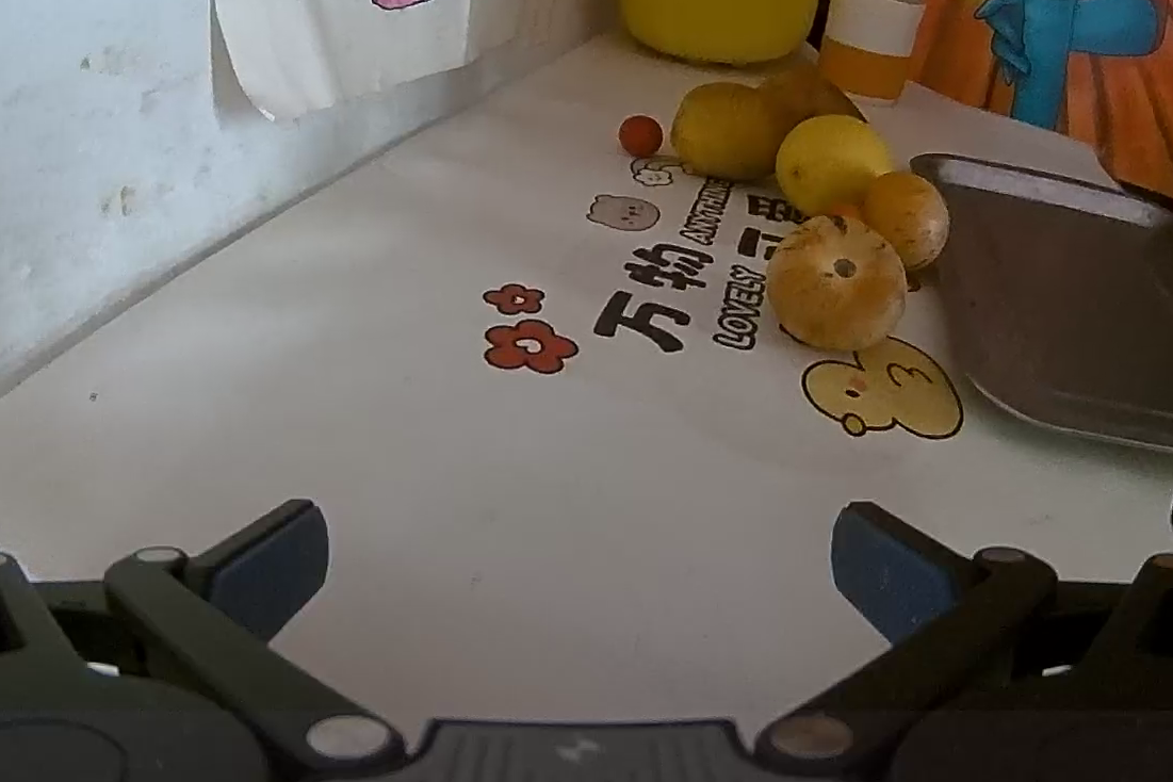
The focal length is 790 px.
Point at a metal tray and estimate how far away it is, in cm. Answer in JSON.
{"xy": [1091, 314], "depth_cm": 33.1}
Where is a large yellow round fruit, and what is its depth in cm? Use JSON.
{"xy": [830, 161], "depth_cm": 35.7}
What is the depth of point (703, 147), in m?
0.397
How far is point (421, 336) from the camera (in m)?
0.261
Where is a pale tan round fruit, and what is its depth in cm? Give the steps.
Position in the image: (836, 281)
Edge pixels: (800, 341), (873, 232)
Apparent size = √((873 - 800)² + (341 - 232)²) = 131 px
True size ≈ 4.7 cm
Distance from the camera = focal length × true size / apparent size = 790 × 4.7 / 131 = 28.3 cm
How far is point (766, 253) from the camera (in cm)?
34.7
